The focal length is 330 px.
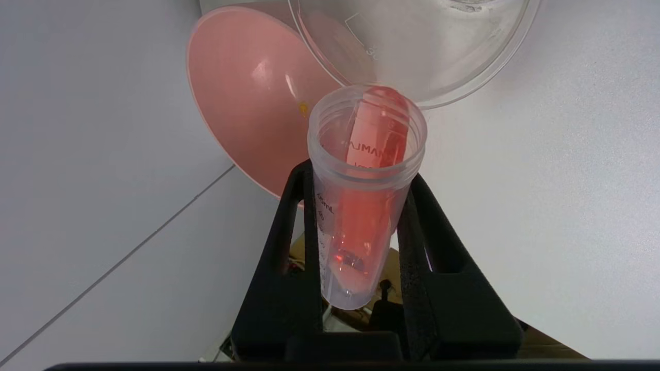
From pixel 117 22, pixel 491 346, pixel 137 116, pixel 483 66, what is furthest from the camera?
pixel 137 116

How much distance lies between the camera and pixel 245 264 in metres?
0.604

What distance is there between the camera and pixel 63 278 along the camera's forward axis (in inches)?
11.64

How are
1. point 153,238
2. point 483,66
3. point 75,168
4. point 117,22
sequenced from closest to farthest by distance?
point 483,66 < point 117,22 < point 75,168 < point 153,238

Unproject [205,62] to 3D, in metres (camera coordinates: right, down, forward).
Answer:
(-0.088, -0.087, 0.239)

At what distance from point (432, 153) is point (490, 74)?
6.74 inches

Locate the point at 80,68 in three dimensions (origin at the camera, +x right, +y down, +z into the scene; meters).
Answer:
(-0.176, -0.082, 0.236)

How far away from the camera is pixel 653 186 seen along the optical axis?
19.3cm

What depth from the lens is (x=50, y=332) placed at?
1.004 ft

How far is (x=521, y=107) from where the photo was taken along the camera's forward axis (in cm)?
20.5

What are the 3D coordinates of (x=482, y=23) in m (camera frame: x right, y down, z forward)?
(0.088, -0.090, 0.187)

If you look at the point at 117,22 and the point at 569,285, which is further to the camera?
the point at 569,285

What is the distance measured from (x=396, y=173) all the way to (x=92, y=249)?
32.9 centimetres

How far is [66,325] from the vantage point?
31.8 centimetres

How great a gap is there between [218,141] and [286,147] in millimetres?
58

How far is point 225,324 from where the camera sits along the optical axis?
652mm

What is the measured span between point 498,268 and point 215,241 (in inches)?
14.52

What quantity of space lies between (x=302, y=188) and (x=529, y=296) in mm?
294

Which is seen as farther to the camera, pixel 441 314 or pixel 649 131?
pixel 649 131

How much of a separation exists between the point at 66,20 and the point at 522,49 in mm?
284

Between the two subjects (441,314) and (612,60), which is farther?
(612,60)

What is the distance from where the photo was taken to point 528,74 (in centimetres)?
19.1

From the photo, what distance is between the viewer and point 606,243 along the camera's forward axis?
0.757 feet
